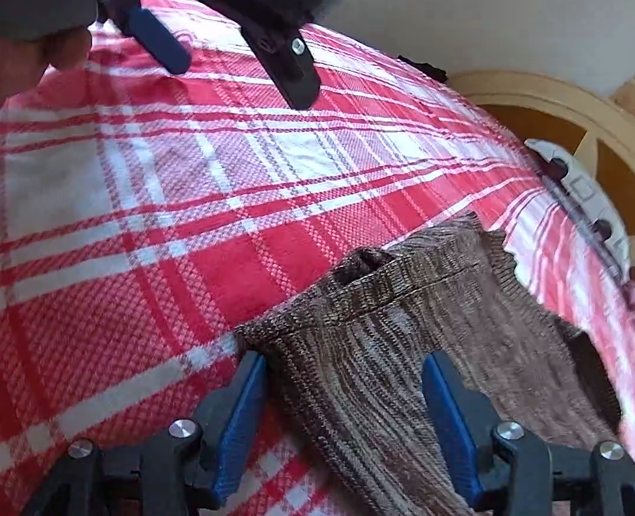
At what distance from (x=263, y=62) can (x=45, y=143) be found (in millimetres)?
98

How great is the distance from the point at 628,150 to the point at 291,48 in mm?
1672

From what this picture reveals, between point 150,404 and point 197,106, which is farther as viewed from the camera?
point 197,106

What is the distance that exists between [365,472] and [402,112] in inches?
17.14

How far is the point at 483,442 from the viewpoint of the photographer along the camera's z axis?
0.068m

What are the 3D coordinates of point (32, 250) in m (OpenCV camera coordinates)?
(-0.095, -0.003, 0.093)

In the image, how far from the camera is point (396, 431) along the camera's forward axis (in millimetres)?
120

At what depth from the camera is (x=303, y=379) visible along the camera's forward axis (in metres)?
0.118

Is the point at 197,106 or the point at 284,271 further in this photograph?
the point at 197,106

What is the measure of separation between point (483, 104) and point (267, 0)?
1717 millimetres

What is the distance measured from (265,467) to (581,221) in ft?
4.319

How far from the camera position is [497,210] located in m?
0.414

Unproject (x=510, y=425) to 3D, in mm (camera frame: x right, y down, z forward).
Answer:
(45, 40, 71)

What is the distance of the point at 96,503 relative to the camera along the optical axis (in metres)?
0.052

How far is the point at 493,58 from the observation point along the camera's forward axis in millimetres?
1427

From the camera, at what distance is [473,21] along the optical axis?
4.698ft

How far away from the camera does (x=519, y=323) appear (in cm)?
22.5

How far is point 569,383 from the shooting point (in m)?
0.227

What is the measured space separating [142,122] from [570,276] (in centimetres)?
66.0

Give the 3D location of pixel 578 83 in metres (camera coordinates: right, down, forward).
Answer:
(1.179, -0.817, 1.198)

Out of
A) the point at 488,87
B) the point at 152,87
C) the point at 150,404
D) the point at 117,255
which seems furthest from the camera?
the point at 488,87

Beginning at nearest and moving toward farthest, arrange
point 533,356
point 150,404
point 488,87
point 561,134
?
point 150,404, point 533,356, point 561,134, point 488,87

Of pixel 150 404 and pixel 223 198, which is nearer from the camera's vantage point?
pixel 150 404
